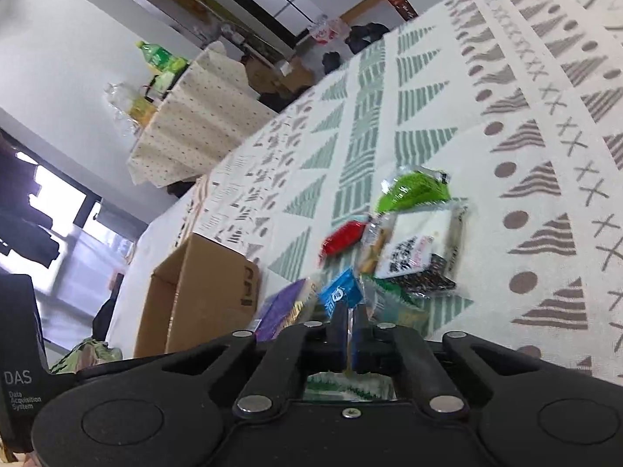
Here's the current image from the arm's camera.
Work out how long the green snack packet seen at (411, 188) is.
5.3cm
